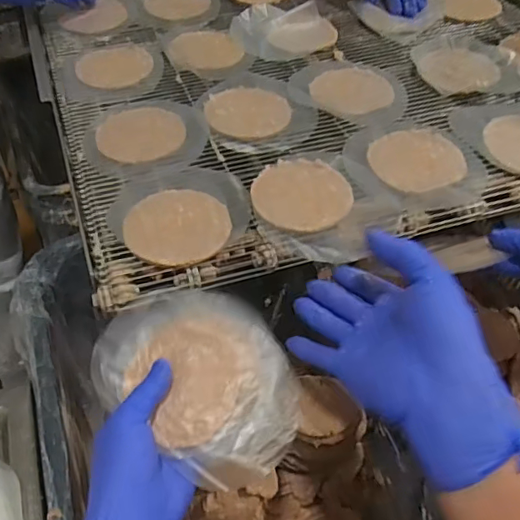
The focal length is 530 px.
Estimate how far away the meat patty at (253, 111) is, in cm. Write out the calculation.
Edge pixels: (203, 112), (292, 116)
Physical size ≈ 9.0 cm
Size in the image = √((292 − 203)² + (116 − 112)²) = 89 px
Depth = focal length × physical size / size in the image = 530 × 9.0 / 89 = 53.6 cm
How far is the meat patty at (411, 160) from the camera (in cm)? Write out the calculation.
Edge pixels: (367, 160), (466, 160)
Physical size ≈ 9.1 cm
Size in the image = 466 − 367 = 99 px
Depth = focal length × physical size / size in the image = 530 × 9.1 / 99 = 48.7 cm
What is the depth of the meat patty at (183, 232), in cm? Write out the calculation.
Edge pixels: (122, 228), (232, 228)
Physical size ≈ 9.1 cm
Size in the image = 232 − 122 = 110 px
Depth = focal length × physical size / size in the image = 530 × 9.1 / 110 = 43.8 cm
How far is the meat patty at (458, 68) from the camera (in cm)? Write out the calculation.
Edge pixels: (416, 70), (501, 70)
Physical size ≈ 9.2 cm
Size in the image = 501 − 416 = 85 px
Depth = focal length × physical size / size in the image = 530 × 9.2 / 85 = 57.4 cm
